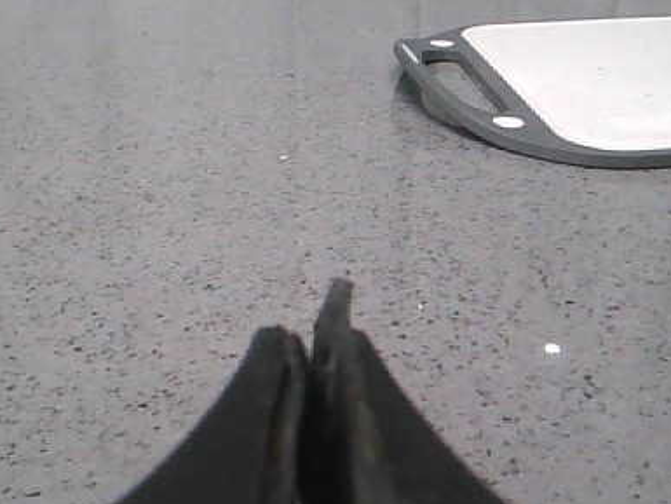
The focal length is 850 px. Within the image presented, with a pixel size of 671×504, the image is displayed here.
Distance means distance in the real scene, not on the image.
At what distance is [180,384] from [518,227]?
152mm

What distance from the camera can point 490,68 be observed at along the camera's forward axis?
0.499 meters

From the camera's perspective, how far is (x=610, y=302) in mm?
288

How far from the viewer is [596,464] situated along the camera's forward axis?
0.728ft

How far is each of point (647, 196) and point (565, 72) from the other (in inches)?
6.06

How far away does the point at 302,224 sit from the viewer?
340 mm

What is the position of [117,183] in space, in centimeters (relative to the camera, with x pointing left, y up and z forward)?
(9.6, 3.0, 37.5)

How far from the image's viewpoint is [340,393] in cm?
10.4

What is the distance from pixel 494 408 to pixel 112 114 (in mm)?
295

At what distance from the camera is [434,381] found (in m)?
0.252

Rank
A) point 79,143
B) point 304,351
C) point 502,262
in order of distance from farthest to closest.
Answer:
point 79,143 > point 502,262 > point 304,351

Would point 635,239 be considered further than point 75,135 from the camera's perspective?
No

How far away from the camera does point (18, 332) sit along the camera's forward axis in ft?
0.899

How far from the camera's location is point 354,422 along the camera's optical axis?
0.095 m

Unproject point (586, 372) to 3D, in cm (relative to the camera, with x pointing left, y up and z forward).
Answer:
(-7.3, -3.5, 25.5)

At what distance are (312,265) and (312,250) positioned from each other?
12 mm

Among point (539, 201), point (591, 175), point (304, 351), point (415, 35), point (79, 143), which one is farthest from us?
point (415, 35)

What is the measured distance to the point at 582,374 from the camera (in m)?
0.254

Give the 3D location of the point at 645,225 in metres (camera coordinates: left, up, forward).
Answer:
(-0.121, 0.010, 0.337)

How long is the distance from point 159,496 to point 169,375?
0.181 meters

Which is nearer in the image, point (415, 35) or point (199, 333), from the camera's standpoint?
point (199, 333)

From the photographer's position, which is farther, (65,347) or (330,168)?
(330,168)

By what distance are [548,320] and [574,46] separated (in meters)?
0.314
